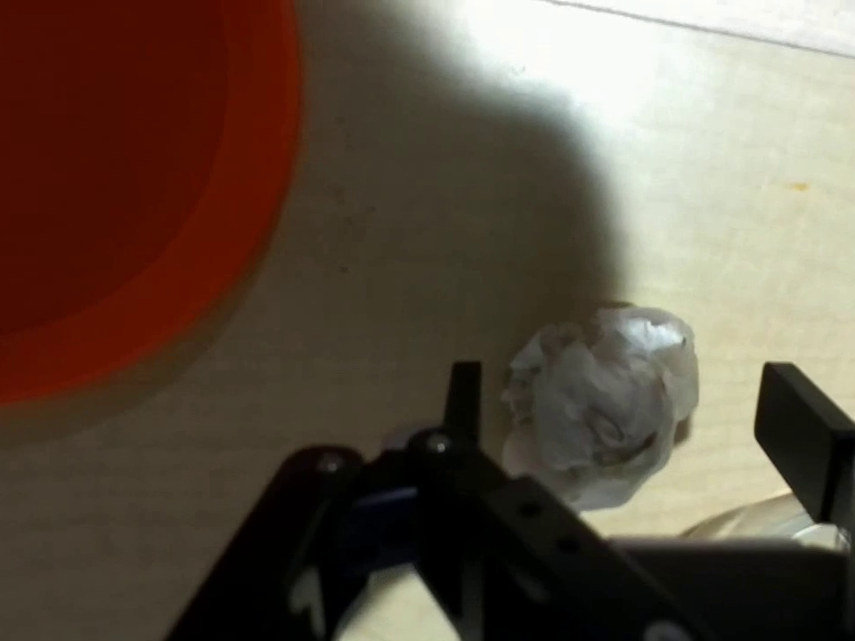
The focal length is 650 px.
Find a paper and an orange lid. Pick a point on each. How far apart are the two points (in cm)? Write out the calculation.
Paper: pixel (606, 410), depth: about 16.6 cm
Orange lid: pixel (94, 179), depth: about 15.0 cm
Offset in the image plane: about 13.2 cm
Depth offset = 16.6 - 15.0 = 1.6 cm
Total distance = sqrt(offset in the image plane^2 + depth offset^2) = sqrt(13.2^2 + 1.6^2) = 13.3 cm
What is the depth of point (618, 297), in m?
0.188
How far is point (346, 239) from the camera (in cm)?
16.8
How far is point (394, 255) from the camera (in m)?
0.172
